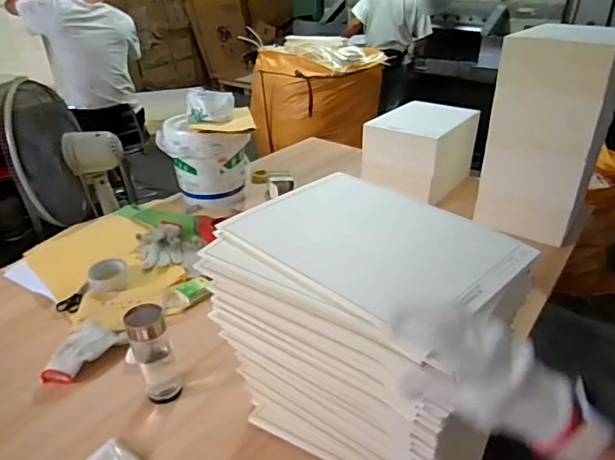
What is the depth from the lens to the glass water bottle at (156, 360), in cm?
81.6
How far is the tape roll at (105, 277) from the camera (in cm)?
110.2
